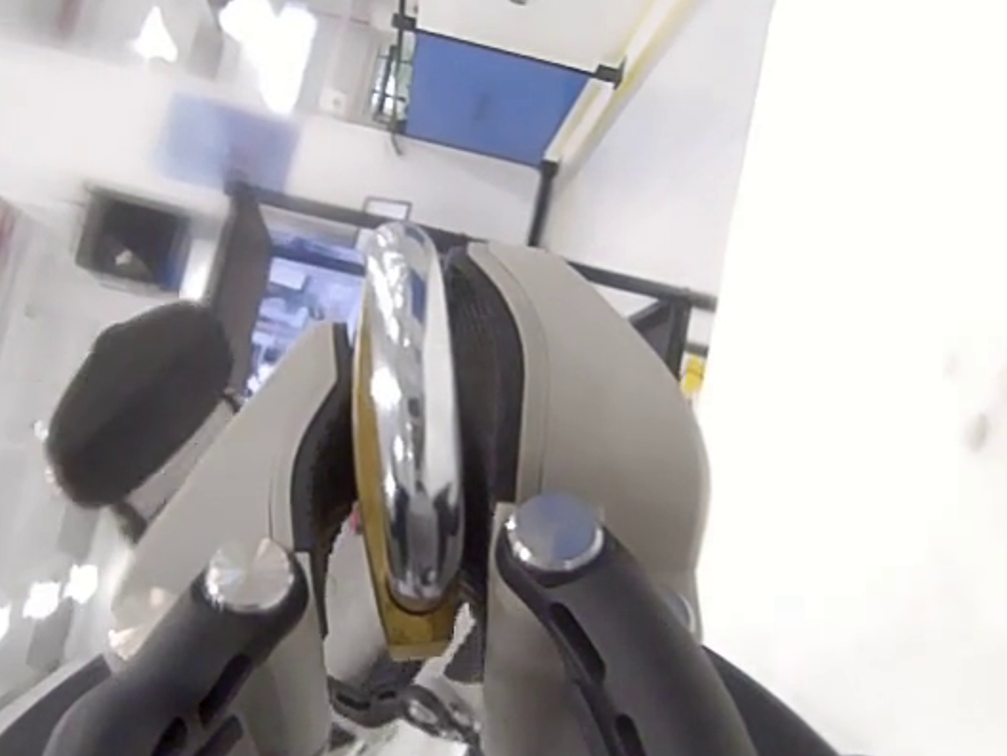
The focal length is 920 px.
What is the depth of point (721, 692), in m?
0.077
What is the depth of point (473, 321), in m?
0.110
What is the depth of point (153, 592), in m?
0.093
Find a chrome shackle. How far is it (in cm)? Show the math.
Pixel: (405, 403)
Opposite edges: (354, 445), (461, 438)
Span in pixels = sqrt((461 - 354)^2 + (445 - 438)^2) = 107 px
Actual span ≈ 1.2 cm
Depth = focal length * actual span / span in pixels = 920 * 1.2 / 107 = 10.3 cm
